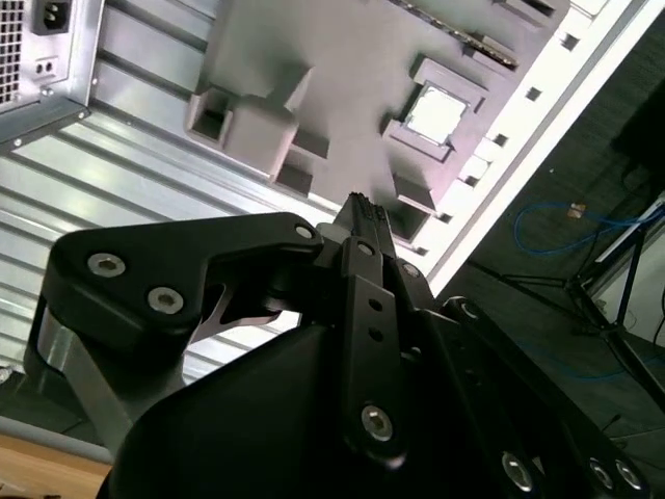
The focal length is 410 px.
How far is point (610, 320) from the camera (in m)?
1.305
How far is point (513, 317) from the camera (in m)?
1.496
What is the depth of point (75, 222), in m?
0.392
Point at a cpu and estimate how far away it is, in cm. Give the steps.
Pixel: (435, 112)
Edge pixels: (422, 135), (447, 93)
Apparent size = sqrt((447 - 422)^2 + (135 - 93)^2) = 49 px
Real size ≈ 3.4 cm
Depth = focal length * real size / apparent size = 410 * 3.4 / 49 = 28.4 cm
